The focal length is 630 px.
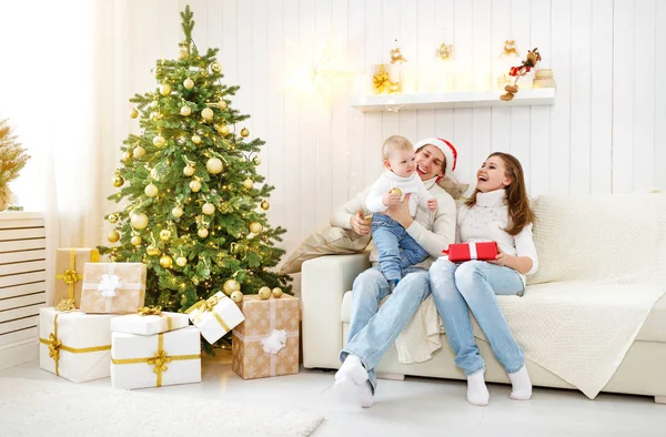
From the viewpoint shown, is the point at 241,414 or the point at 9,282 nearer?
the point at 241,414

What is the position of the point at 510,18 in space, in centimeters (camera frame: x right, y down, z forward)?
(93, -105, 329)

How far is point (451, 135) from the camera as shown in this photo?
3.40m

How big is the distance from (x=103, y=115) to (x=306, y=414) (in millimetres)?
2201

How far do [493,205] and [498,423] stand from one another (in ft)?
3.42

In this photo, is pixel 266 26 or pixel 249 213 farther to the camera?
pixel 266 26

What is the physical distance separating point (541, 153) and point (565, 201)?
0.40 m

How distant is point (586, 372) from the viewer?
2314mm

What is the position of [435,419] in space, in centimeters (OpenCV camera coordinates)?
(34, 67, 210)

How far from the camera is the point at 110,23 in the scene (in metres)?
3.56

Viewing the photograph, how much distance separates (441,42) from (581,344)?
5.95ft

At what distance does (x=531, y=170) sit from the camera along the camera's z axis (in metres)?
3.29

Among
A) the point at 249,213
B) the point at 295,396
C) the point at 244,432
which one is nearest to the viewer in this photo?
the point at 244,432

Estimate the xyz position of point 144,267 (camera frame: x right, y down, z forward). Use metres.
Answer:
(-0.81, 0.21, 2.68)

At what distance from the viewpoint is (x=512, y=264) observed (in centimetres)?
252

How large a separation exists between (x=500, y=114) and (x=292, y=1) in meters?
1.38

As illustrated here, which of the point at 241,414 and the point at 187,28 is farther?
the point at 187,28

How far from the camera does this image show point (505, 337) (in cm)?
232

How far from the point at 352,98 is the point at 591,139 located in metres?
1.25

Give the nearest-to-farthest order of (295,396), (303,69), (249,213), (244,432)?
(244,432), (295,396), (249,213), (303,69)

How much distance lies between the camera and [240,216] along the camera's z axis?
289 centimetres

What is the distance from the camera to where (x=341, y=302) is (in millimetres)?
2641

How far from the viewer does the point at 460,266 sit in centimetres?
243
